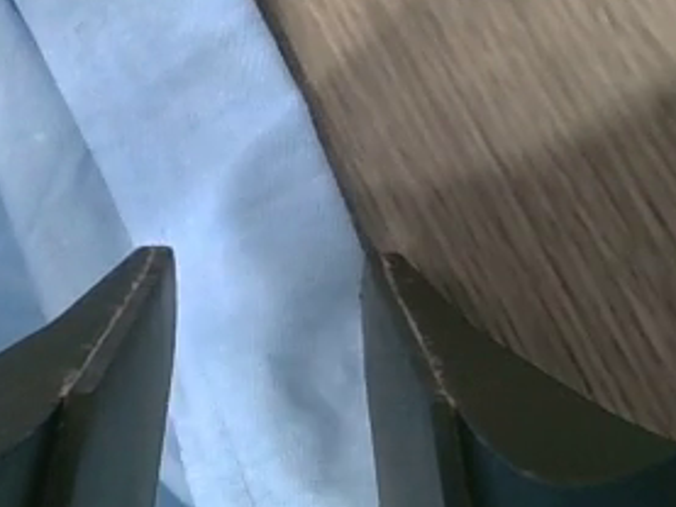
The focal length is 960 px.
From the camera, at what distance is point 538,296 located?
0.14 metres

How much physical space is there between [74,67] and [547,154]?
8.1 cm

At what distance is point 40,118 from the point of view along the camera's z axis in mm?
168

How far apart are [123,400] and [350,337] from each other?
5.9 centimetres

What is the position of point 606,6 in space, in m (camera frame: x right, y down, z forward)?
(0.033, -0.031, 0.118)

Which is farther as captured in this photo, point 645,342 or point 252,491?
point 252,491

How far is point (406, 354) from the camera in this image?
4.04 inches

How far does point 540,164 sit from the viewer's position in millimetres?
130

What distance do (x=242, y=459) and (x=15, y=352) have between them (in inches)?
2.55

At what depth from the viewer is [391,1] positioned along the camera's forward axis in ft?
0.46

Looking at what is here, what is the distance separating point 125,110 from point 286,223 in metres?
0.03

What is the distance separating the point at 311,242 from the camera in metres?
0.15

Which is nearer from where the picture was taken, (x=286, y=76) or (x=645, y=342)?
(x=645, y=342)

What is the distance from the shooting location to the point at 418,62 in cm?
13.8

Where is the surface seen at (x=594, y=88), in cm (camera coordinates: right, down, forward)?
(3.2, -2.1, 12.2)

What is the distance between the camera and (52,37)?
159 millimetres

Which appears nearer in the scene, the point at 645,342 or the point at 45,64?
the point at 645,342

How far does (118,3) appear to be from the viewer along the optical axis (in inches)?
6.11

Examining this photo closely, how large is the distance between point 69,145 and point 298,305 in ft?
0.17

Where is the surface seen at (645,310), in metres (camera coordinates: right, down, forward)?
(0.039, 0.007, 0.126)

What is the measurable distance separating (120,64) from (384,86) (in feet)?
0.15
